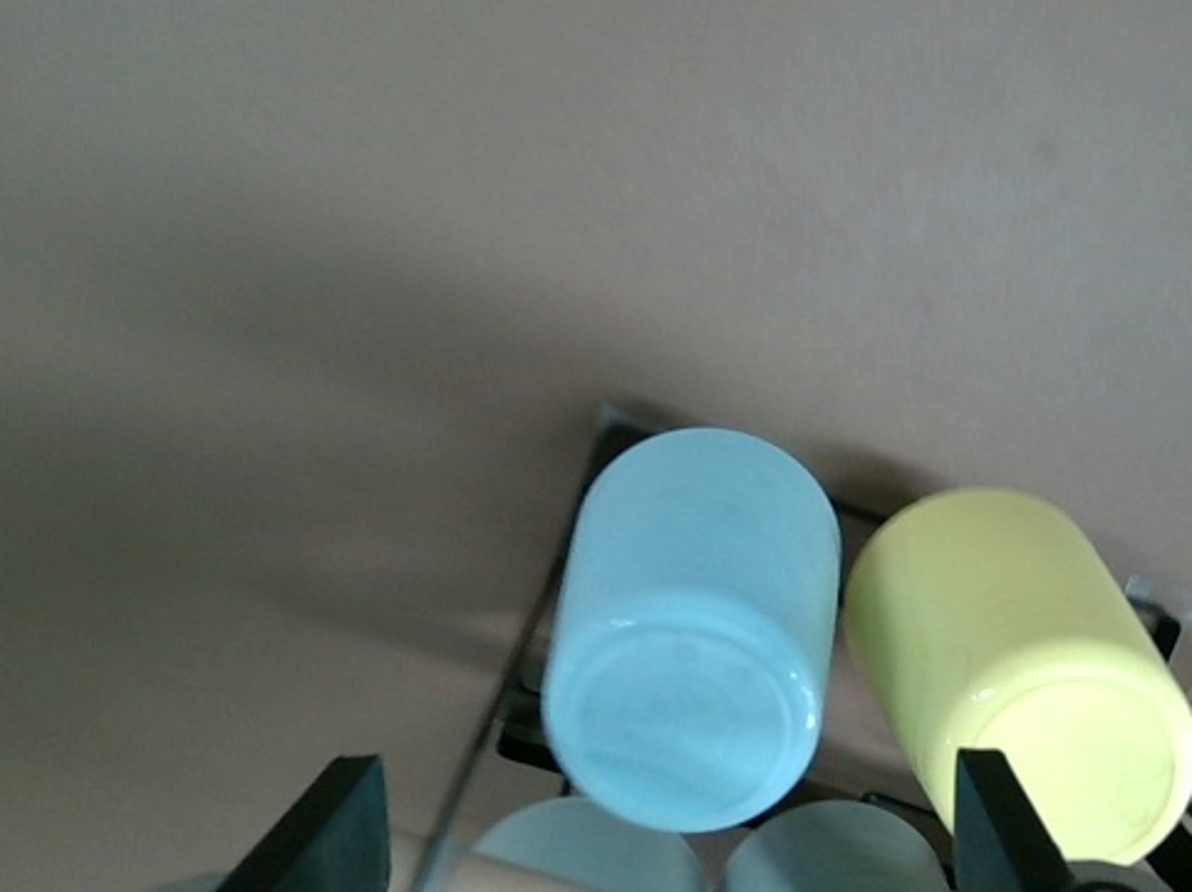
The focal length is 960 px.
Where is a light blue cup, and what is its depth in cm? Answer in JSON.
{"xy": [690, 655], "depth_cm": 19.4}
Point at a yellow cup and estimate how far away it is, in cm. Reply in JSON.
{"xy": [1029, 655], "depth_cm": 19.8}
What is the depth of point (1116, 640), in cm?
20.6
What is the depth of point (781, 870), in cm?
27.1
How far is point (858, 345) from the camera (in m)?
0.346
